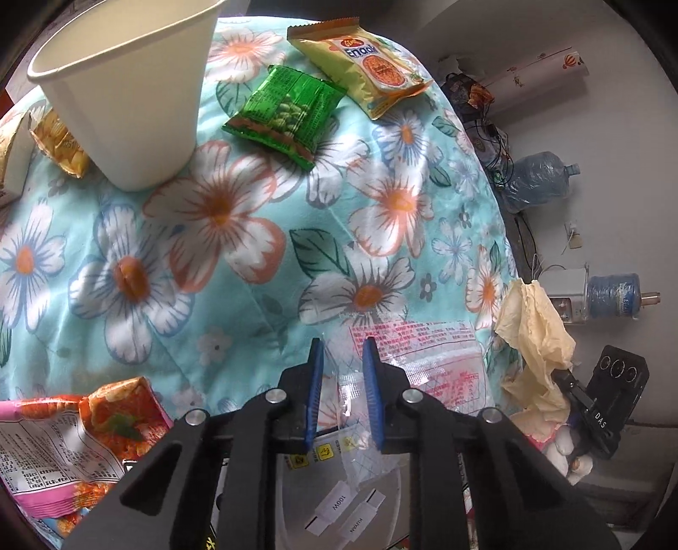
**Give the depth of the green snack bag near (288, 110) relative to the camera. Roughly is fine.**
Around 11 cm

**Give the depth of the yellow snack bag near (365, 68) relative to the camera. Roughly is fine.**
Around 14 cm

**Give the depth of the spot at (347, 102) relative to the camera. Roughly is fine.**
Around 15 cm

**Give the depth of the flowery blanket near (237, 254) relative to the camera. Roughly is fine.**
Around 11 cm

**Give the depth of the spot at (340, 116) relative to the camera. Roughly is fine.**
Around 14 cm

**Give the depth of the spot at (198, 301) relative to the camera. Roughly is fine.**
Around 10 cm

